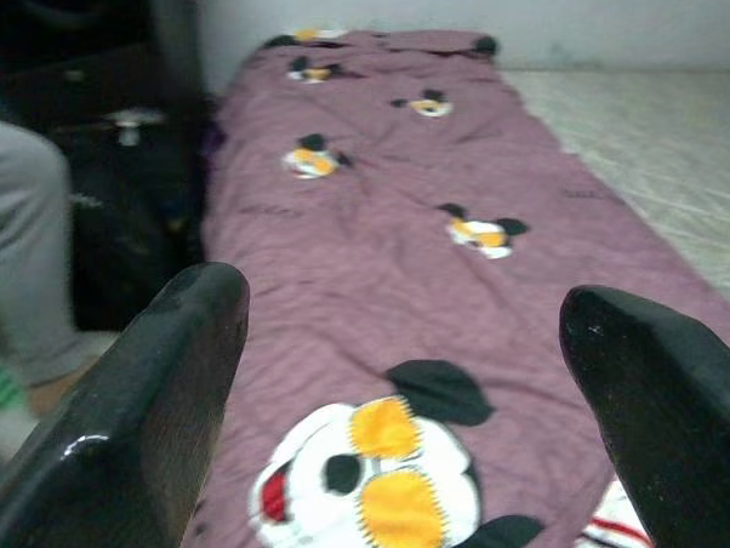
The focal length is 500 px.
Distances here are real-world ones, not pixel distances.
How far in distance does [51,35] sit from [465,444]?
3.188 ft

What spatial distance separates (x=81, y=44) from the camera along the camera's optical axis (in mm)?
899

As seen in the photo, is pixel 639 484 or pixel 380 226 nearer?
pixel 639 484

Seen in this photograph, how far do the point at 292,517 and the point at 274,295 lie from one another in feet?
0.91

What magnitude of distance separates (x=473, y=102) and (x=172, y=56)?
641mm

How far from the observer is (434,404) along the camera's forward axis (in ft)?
1.61

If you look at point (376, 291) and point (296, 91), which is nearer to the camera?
point (376, 291)

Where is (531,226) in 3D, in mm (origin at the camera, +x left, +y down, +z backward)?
(-251, -73, -742)

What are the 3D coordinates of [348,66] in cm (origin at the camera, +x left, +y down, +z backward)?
(4.1, -50.2, -118.3)

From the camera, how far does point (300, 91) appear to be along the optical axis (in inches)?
42.68

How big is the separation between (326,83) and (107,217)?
1.819 feet

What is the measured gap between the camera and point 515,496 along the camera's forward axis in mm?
421

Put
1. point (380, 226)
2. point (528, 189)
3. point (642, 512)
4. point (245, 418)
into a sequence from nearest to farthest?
point (642, 512) < point (245, 418) < point (380, 226) < point (528, 189)

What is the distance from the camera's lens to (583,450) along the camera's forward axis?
458 mm

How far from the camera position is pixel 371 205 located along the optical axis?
2.518 ft

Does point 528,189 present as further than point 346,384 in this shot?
Yes

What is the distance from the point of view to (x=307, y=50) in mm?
1212

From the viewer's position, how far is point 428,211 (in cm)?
76.2

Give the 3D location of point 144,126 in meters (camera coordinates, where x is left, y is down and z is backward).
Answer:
(0.460, -0.308, -1.032)

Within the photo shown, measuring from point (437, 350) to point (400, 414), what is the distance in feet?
0.30

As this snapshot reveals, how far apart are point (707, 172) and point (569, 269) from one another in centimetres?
52.7

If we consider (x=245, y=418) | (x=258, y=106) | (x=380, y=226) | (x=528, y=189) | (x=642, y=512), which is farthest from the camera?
(x=258, y=106)

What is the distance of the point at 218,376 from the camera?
0.09 m
